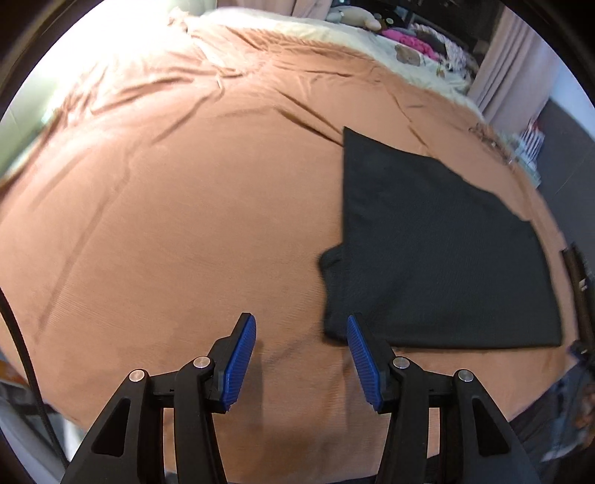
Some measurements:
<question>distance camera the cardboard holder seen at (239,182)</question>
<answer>No cardboard holder in view, so I can't say.</answer>
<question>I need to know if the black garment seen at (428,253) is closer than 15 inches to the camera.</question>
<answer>yes</answer>
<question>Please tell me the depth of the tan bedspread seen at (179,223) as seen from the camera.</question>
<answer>6.9 inches</answer>
